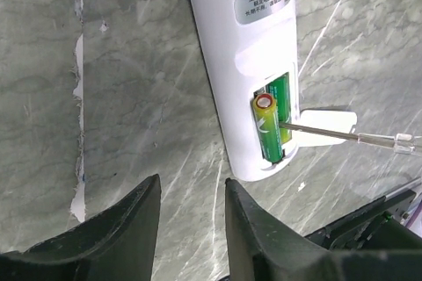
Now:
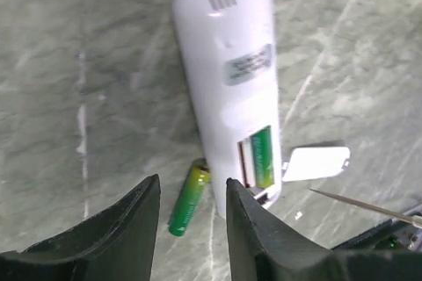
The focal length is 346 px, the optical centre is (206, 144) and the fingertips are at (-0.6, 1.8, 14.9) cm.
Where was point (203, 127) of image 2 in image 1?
[213, 74]
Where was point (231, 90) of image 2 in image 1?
[246, 30]
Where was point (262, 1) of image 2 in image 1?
out of view
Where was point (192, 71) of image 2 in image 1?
[201, 2]
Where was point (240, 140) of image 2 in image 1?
[255, 90]
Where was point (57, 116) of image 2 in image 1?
[50, 47]
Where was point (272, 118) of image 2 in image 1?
[291, 64]
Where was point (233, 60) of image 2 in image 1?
out of view
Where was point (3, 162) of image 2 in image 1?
out of view
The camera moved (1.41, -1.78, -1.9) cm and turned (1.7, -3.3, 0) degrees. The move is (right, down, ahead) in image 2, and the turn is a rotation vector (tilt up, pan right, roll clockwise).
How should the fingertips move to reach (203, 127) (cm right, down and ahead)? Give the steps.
Match in image 1: (213, 74)
Lens distortion: small
Corrected for the turn = (213, 74) rotated by (-1.7, 3.3, 0) degrees = (233, 84)
Disparity in y = 84 - 127 = -43 px
Pixels from centre = 84 - 144 = -60 px
Depth = (focal length * move down - pixels from centre * move ahead) / disparity = (346 * (-1.78) - (-60) * (-1.9)) / (-43) = (-615.88 - 114) / (-43) = -729.88 / (-43) = 17.0 cm
Right of the camera = (x - centre x) * depth / focal length = (203 - 206) * 17.0 / 346 = -0.1 cm
Down from the camera = (y - centre y) * depth / focal length = (127 - 144) * 17.0 / 346 = -0.8 cm
Offset = (right, down, depth) - fingertips = (-0.1, -0.8, 17.0) - (-0.6, 1.8, 14.9) = (0.5, -2.6, 2.1) cm
Would closing now pinch that exact spot? no
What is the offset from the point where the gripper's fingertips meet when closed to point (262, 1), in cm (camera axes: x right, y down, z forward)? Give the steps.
Match in image 1: out of view, so can't triangulate
Estimated depth ≈ 13.8 cm
Right of the camera = (x - centre x) * depth / focal length = (262 - 206) * 13.8 / 346 = 2.2 cm
Down from the camera = (y - centre y) * depth / focal length = (1 - 144) * 13.8 / 346 = -5.7 cm
Offset = (right, down, depth) - fingertips = (2.2, -5.7, 13.8) - (-0.6, 1.8, 14.9) = (2.8, -7.5, -1.1) cm
Would closing now pinch that exact spot? no
